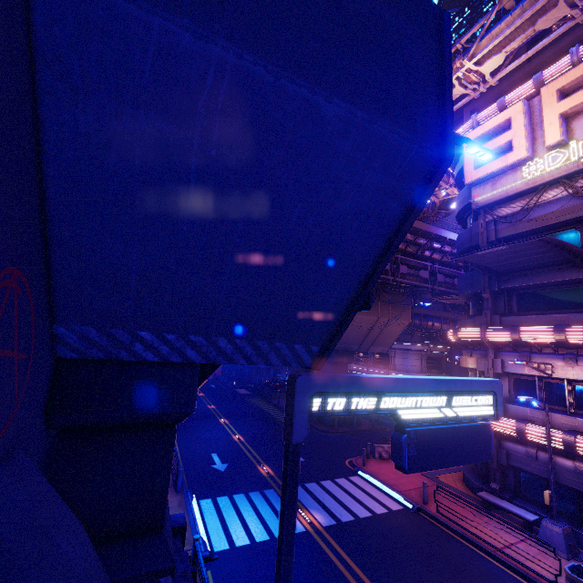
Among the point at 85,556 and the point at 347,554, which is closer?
the point at 85,556

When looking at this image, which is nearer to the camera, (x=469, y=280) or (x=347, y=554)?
(x=347, y=554)

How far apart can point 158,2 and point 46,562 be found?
19.5 feet

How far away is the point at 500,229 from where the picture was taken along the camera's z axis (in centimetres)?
1728

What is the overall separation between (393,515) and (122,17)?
19.0 meters

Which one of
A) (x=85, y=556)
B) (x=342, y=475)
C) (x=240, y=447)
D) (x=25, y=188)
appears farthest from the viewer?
(x=240, y=447)

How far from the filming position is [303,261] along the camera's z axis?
4.88 meters

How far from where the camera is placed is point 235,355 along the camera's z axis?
19.2ft

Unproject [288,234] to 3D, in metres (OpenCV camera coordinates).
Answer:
(-0.05, -0.88, 4.48)

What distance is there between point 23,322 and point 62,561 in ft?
9.19

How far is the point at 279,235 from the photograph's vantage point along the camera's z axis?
4.45 meters

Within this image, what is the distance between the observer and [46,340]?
4.24 meters

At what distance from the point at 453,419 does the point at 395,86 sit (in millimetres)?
6048

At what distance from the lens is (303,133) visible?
3664mm

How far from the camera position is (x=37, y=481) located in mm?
3756

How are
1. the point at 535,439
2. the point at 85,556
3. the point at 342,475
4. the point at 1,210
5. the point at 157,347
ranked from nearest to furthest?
the point at 1,210
the point at 85,556
the point at 157,347
the point at 535,439
the point at 342,475

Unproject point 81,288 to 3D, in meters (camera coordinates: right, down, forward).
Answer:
(-2.99, -0.05, 4.15)

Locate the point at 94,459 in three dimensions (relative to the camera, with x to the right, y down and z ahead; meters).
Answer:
(-3.55, 3.03, 5.25)

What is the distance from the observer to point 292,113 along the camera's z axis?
350 cm

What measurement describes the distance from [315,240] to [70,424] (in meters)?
5.25

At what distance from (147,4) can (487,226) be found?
66.5ft

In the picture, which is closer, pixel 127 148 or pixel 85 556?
pixel 127 148

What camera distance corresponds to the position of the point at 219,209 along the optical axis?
3973 mm
